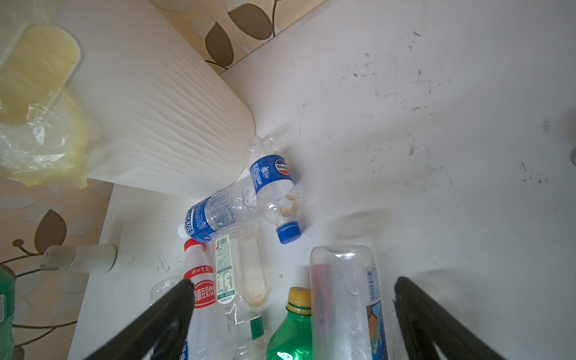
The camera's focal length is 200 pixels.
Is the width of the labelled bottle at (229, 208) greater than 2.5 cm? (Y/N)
Y.
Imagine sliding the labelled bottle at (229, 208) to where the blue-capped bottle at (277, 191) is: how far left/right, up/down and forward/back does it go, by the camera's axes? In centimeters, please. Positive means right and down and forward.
(7.2, -2.4, -2.3)
